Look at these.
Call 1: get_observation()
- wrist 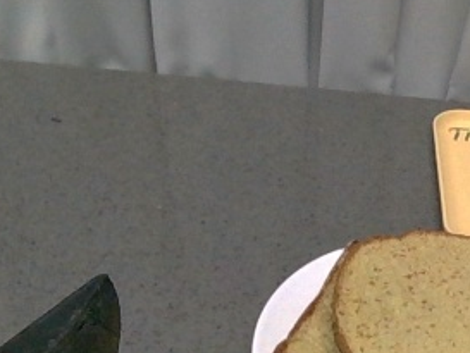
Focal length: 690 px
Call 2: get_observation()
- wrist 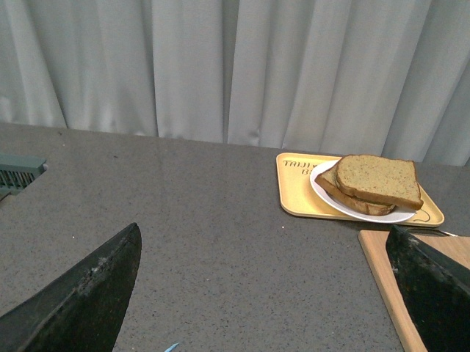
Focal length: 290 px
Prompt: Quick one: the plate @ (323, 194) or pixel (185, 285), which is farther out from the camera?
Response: the plate @ (323, 194)

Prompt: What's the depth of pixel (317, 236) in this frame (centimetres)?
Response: 49.5 cm

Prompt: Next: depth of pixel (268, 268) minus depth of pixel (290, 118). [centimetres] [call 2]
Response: -28.3 cm

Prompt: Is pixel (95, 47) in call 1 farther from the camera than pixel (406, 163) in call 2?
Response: yes

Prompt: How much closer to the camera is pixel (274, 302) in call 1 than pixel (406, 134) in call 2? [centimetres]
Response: 28.9 cm

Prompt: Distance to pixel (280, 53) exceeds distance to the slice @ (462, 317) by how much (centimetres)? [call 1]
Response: 38.0 cm

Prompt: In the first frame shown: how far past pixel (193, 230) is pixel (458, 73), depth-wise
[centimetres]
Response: 14.8 cm

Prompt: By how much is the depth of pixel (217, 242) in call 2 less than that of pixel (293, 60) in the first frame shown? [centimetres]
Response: 28.8 cm

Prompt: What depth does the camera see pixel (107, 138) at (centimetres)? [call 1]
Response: 68.6 cm

